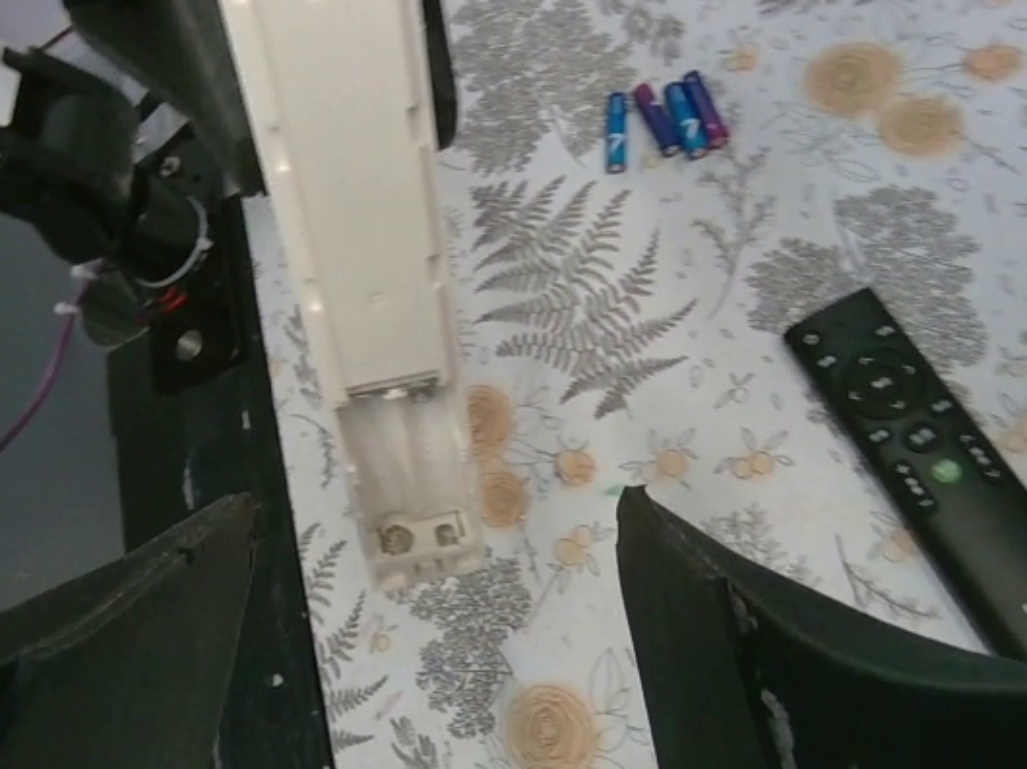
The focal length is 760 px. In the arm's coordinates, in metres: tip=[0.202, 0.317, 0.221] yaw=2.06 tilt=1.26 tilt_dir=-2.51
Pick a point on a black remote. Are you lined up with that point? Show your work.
Black remote: at (995, 545)
Going straight down, the gripper lands at: (478, 532)
Error right in the picture ≈ 0.127 m
Error up in the picture ≈ 0.016 m
Picture right, in the arm's axes = (cos(yaw), sin(yaw)) = (cos(2.06), sin(2.06)) = (-0.470, 0.883)
Picture up, in the arm's axes = (-sin(yaw), cos(yaw)) = (-0.883, -0.470)
Move = error right × picture right + error up × picture up = 0.127 × (-0.470, 0.883) + 0.016 × (-0.883, -0.470) = (-0.074, 0.105) m
Target = tip + move = (0.202, 0.317) + (-0.074, 0.105) = (0.128, 0.422) m
Distance to move = √((-0.074)² + 0.105²) = 0.128 m
Lined up (within 0.02 m)? 0.128 ≥ 0.02, so no
